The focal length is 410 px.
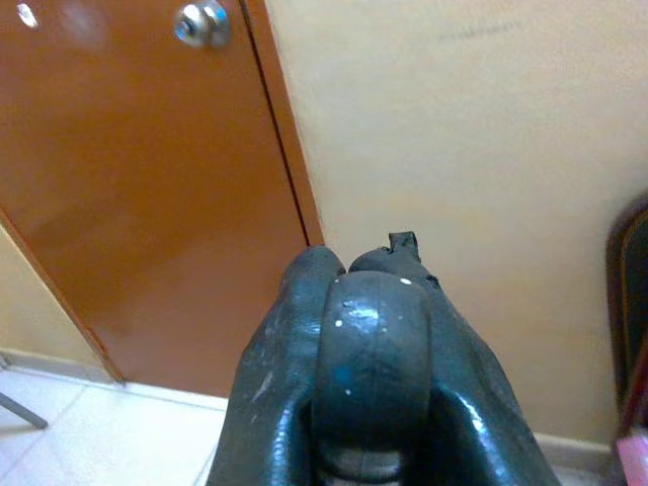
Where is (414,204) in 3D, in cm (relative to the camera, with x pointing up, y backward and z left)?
(4.7, -58.9, -12.6)

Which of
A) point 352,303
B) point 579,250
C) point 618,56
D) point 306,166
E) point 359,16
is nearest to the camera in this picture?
point 352,303

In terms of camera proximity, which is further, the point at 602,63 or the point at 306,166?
the point at 306,166

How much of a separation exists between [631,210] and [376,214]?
31.7cm

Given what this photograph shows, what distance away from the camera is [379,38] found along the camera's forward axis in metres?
0.481

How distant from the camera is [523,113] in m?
0.473

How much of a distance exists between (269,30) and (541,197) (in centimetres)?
40.7

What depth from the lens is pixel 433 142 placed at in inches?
20.79

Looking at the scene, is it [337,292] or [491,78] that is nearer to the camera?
[337,292]

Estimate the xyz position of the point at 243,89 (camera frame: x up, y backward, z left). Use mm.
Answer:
(212, -590, 120)

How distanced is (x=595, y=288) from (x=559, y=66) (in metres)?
0.303

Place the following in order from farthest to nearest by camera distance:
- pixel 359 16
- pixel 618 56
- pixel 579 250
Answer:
pixel 579 250
pixel 359 16
pixel 618 56

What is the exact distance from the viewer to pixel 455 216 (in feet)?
1.887

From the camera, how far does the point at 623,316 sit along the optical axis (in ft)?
1.746

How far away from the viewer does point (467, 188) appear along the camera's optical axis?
0.548 metres

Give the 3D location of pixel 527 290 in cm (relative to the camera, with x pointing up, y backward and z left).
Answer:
(-7.7, -59.9, -29.2)

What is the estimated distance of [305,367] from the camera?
6.0 cm

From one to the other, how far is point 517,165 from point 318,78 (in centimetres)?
27.6

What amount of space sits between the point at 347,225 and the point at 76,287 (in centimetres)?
81.2

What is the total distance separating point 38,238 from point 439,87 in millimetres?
1005

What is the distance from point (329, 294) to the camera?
0.211ft

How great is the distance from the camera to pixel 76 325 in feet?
3.860
